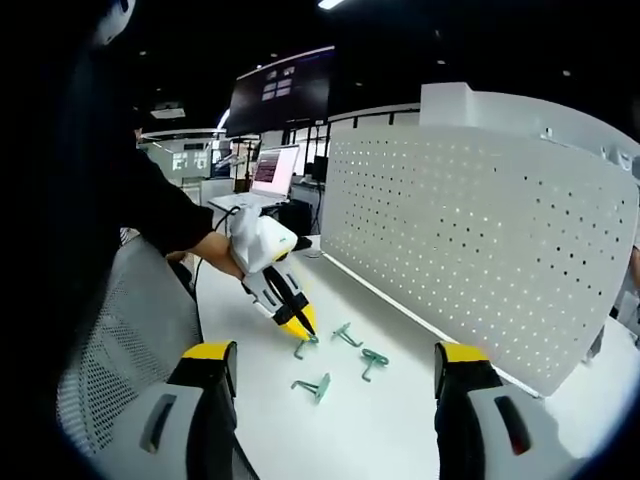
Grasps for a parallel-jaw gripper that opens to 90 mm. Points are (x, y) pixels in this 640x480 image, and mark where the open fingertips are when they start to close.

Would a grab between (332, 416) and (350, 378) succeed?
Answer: No

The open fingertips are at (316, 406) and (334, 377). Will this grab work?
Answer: Yes

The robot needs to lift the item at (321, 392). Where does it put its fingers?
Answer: [[311, 386], [333, 393]]

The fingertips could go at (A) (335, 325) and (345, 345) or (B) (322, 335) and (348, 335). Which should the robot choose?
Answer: A

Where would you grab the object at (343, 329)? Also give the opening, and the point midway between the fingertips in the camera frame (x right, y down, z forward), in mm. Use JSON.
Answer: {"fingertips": [[337, 325], [347, 344]], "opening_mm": 47, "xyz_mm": [17, 150, 333]}

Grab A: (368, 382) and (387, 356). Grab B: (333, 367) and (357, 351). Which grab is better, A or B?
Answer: A

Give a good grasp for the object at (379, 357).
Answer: [[354, 366], [390, 356]]

